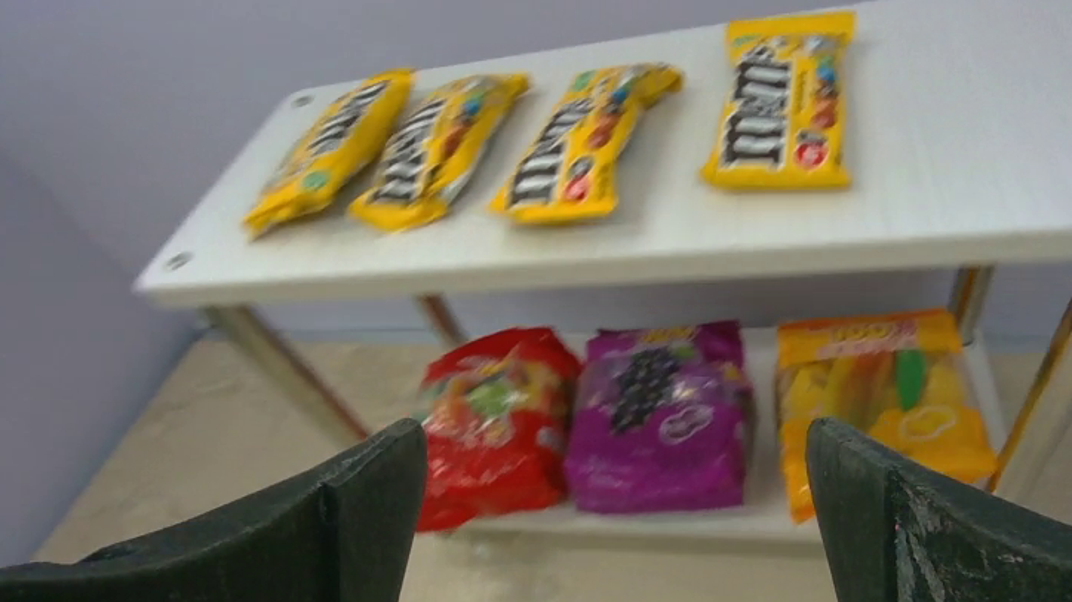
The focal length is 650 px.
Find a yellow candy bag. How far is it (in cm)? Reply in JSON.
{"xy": [871, 374], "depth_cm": 45.7}
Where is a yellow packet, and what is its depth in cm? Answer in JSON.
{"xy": [561, 186], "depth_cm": 28.3}
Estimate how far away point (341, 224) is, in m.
0.335
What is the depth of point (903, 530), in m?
0.100
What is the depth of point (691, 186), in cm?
29.2
